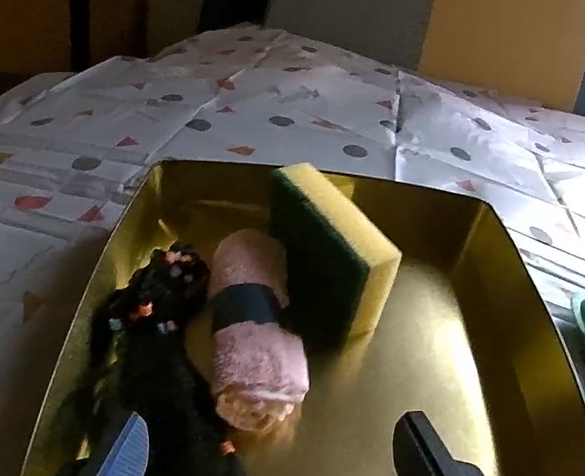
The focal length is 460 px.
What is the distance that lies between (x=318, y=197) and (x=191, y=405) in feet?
0.472

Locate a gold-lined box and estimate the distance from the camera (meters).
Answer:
[525,295], 0.286 meters

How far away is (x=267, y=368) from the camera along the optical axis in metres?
0.221

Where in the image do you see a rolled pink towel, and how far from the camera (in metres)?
(254, 340), 0.233 metres

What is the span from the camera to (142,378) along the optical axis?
0.215 meters

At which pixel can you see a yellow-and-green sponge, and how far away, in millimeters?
(337, 250), 255 millimeters

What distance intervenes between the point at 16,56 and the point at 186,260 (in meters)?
0.931

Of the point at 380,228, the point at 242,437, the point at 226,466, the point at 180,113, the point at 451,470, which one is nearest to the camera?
the point at 451,470

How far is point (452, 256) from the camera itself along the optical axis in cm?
37.5

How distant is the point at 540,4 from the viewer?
2.723 ft

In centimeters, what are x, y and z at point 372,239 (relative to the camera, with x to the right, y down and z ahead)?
(4.5, 0.1, 25.5)

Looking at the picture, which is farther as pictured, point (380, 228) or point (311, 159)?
point (311, 159)

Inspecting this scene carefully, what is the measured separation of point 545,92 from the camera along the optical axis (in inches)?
35.34

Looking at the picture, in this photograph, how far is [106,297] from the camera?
0.255 meters

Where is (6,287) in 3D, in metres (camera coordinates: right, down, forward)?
(-0.206, 0.031, 0.283)

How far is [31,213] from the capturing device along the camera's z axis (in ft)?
1.159

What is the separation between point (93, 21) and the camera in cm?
107.8

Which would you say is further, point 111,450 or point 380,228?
point 380,228

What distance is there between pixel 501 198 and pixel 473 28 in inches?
24.07

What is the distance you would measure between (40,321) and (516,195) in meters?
0.511
